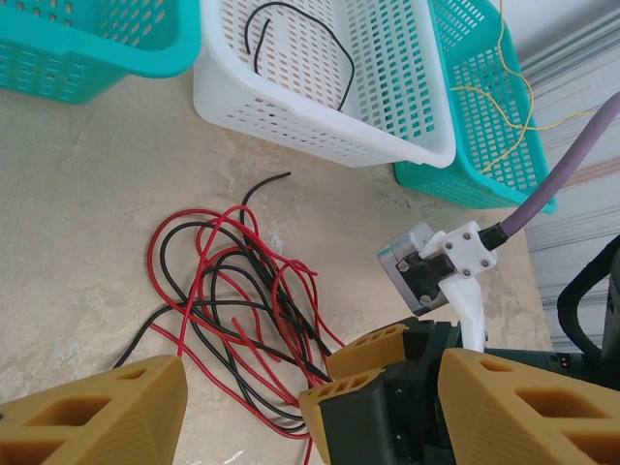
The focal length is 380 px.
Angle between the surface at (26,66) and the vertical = 17 deg
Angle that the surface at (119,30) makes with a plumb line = 13 deg
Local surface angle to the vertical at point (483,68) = 9 deg
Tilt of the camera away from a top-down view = 43 deg
